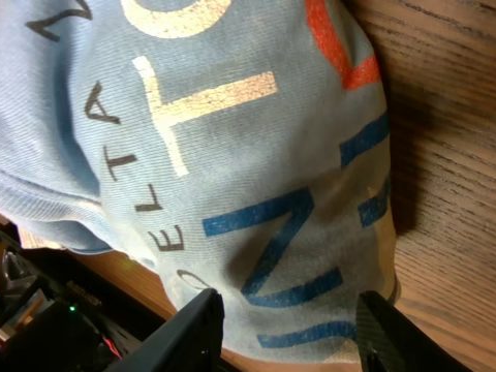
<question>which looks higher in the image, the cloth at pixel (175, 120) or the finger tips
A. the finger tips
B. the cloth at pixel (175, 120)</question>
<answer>B.</answer>
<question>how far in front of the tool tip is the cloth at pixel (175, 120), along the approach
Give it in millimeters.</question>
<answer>10 millimeters</answer>
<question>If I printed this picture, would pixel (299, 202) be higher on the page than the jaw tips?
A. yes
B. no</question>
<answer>A.</answer>
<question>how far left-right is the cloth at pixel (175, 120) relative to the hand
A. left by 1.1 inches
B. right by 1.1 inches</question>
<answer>A.</answer>
